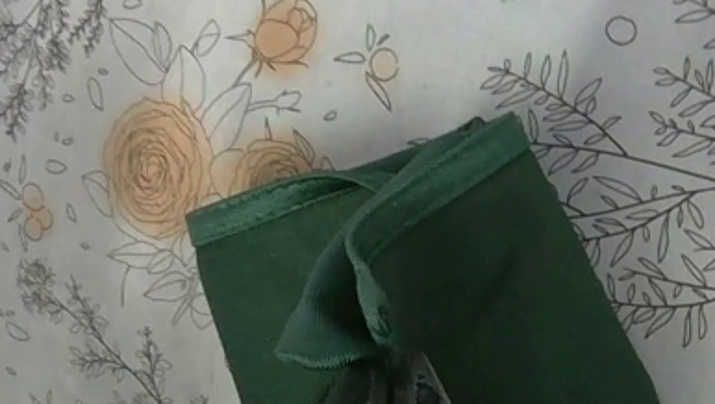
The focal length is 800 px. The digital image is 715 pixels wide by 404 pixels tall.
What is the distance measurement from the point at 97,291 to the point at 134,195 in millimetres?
34

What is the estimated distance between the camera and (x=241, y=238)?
177 millimetres

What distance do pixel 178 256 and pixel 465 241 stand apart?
0.106 meters

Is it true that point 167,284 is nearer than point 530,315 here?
No

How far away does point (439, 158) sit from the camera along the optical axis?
14.8 centimetres

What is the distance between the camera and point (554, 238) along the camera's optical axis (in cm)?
15.5

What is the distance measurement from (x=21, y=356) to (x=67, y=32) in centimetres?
10.4

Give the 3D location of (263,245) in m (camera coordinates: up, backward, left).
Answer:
(-0.010, -0.174, 0.020)

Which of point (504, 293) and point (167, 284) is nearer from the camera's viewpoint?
point (504, 293)

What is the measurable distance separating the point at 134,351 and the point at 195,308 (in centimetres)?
2.8

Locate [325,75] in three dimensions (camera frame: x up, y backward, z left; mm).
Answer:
(31, -202, 8)

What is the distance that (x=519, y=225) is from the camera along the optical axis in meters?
0.153

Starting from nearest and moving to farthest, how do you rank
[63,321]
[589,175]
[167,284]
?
[589,175] → [167,284] → [63,321]

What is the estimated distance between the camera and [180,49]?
8.80 inches

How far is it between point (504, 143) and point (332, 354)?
0.054 meters

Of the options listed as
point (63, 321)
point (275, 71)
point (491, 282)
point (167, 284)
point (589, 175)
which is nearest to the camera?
point (491, 282)

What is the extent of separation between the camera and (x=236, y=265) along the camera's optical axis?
0.585 feet

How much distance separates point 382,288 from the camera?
5.47 inches

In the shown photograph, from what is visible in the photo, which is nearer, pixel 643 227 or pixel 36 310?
pixel 643 227

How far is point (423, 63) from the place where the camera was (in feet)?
0.618

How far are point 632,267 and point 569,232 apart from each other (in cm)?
1.9

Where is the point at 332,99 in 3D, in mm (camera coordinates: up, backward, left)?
(25, -201, 6)

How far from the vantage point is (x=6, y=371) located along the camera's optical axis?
0.266 m
